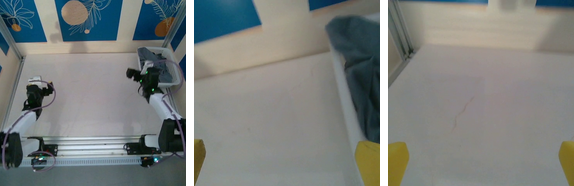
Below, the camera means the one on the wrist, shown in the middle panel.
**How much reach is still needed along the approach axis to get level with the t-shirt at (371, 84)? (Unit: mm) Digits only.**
169

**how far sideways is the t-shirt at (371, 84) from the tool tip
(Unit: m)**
0.157 right

